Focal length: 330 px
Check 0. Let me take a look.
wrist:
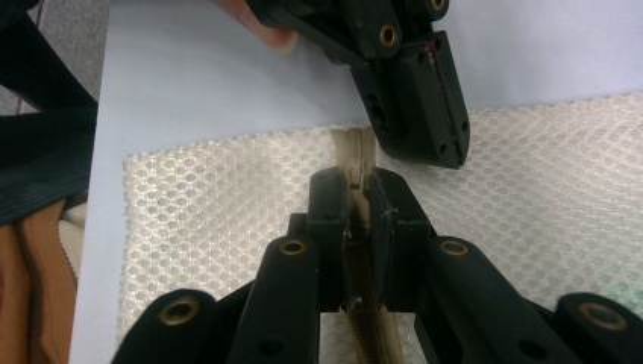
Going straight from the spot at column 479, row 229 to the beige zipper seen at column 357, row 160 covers 5 centimetres.
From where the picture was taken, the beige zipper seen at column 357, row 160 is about 11 centimetres away.
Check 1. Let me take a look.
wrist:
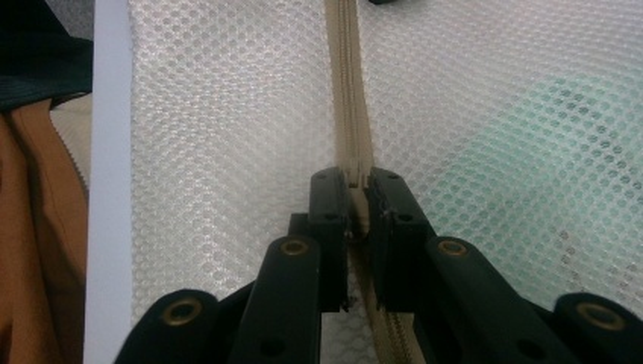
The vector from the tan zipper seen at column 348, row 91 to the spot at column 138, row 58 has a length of 8 centimetres.
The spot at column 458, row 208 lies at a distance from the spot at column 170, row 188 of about 10 centimetres.
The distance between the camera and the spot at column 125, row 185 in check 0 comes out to 12 centimetres.
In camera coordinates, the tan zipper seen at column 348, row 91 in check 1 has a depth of 11 centimetres.
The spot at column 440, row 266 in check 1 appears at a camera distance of 6 centimetres.
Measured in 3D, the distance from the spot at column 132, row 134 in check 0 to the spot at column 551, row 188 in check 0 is 16 centimetres.
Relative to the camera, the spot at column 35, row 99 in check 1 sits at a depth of 20 centimetres.
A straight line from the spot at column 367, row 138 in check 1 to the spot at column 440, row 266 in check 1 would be 6 centimetres long.
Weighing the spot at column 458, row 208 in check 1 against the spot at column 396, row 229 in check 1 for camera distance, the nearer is the spot at column 396, row 229 in check 1.
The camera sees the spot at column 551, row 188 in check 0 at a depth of 11 centimetres.
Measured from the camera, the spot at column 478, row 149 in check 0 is 12 centimetres away.
